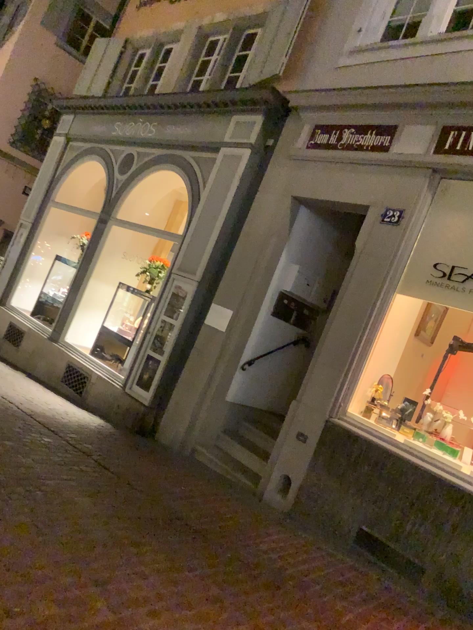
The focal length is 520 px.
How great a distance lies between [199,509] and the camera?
13.7 ft

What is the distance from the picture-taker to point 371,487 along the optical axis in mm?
4250

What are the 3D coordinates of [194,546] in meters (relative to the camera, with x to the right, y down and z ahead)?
(-0.27, 1.56, 3.41)

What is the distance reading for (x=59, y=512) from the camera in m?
3.19

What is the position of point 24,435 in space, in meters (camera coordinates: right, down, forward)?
(-1.82, 1.10, 4.50)

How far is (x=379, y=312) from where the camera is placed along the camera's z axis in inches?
188

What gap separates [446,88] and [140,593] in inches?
179

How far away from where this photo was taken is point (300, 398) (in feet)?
16.2

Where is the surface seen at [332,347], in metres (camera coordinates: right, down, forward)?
(0.91, 0.36, 4.89)

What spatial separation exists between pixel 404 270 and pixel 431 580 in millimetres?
2515

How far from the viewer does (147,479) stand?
4.51m

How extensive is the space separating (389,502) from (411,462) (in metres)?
0.36

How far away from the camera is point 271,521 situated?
14.4 ft

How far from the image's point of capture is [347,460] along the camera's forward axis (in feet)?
14.6

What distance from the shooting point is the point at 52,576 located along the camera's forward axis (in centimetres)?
245

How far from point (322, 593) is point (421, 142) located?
385 cm

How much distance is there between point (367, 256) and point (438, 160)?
104 cm
